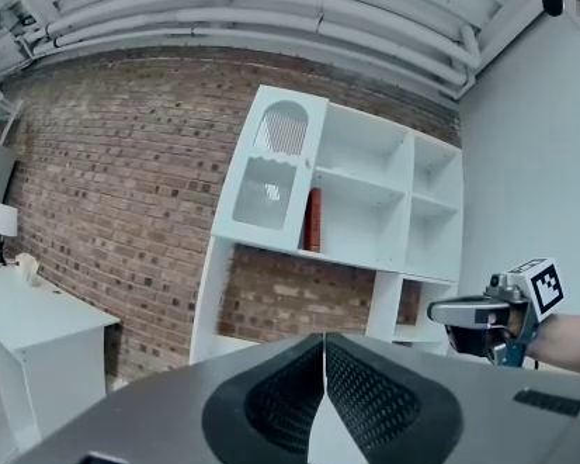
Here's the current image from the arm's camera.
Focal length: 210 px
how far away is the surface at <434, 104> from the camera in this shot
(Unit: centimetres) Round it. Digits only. 120
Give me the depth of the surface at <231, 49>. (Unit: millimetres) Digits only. 1207
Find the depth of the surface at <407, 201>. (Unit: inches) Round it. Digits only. 30
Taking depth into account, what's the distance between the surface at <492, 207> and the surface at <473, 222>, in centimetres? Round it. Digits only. 15
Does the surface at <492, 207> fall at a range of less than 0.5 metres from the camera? no
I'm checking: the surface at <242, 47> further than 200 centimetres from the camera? no
